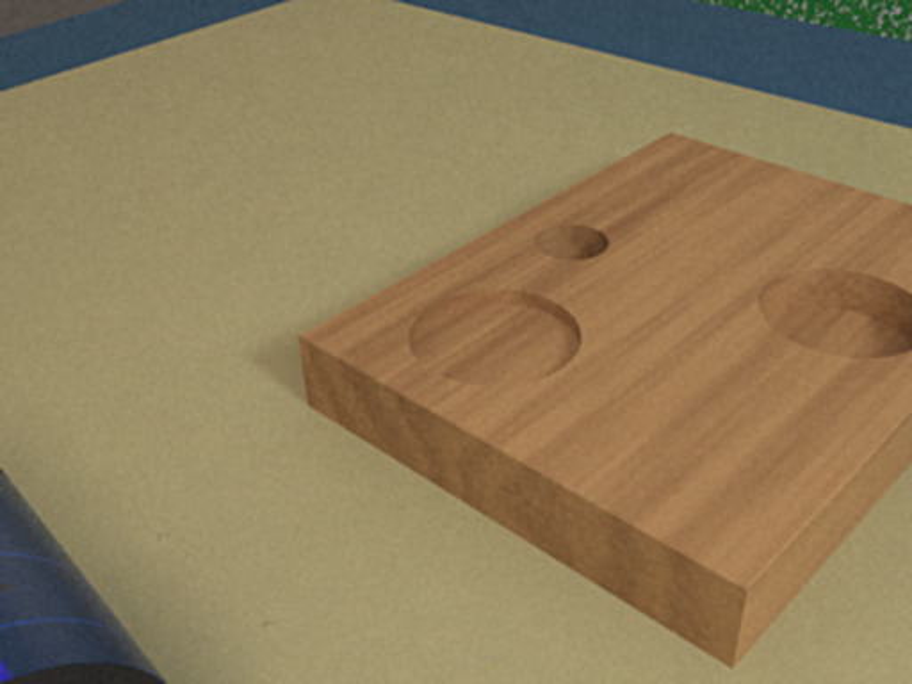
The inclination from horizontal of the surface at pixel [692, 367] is 0°.
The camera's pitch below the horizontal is 34°.
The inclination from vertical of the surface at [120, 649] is 35°.
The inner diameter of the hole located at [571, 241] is 2 centimetres.
